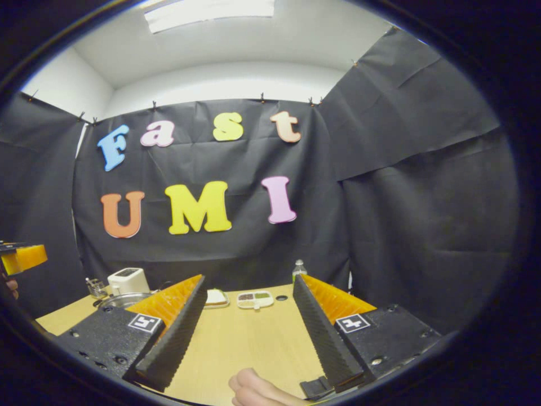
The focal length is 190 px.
Q1. From where the camera sits, does the divided tray lie nearer than pixel <193, 185>? Return JSON.
A1. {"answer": true}

Q2. Please report the distance between the lens and pixel <283, 241>. In mm, please. Roughly is fine. Return JSON.
A2. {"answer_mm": 1095}

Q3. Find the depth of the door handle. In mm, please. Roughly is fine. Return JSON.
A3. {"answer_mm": null}

Q4. What's the range from the camera to pixel <241, 157> (mm)? Roughly is fine. Return JSON.
A4. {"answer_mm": 1100}

